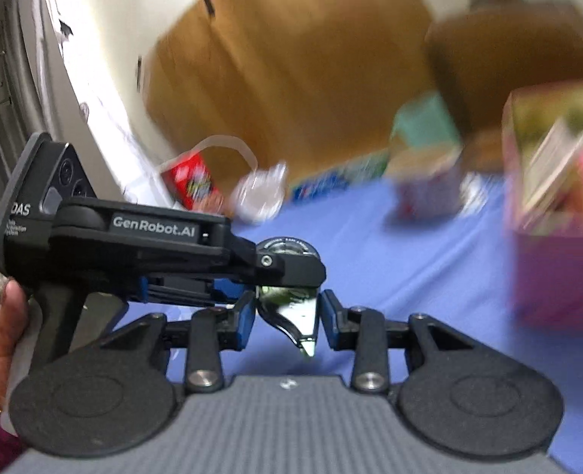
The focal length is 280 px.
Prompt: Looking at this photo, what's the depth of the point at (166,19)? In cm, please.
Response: 55.0

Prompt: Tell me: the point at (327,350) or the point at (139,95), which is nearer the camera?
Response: point at (327,350)

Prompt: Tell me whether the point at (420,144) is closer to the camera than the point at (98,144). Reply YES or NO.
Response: YES.

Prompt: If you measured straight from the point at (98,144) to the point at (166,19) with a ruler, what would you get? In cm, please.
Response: 45.7

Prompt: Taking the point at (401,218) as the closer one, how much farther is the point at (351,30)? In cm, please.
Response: 12.6

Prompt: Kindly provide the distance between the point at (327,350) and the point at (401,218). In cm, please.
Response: 17.7

